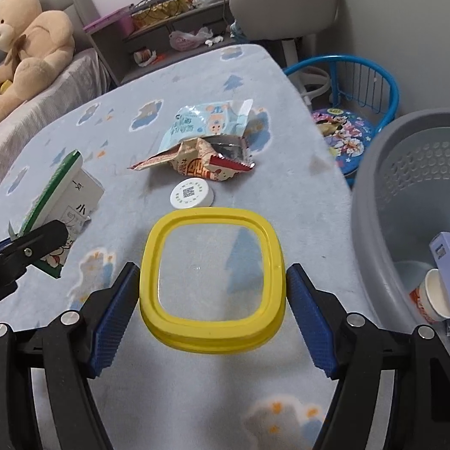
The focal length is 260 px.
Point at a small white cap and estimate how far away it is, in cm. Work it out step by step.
Location: (192, 194)
Edges: (170, 195), (212, 190)
Apparent span = √((212 − 170)² + (195 − 190)²) = 42 px
True span ≈ 3.9 cm
Depth = focal length × true span / apparent span = 260 × 3.9 / 42 = 24.1 cm
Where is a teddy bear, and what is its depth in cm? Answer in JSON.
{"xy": [30, 42], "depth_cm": 102.0}
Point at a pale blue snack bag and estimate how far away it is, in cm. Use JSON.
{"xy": [209, 124], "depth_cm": 27.0}
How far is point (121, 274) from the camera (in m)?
0.101
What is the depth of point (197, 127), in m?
0.274
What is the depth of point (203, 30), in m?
1.049
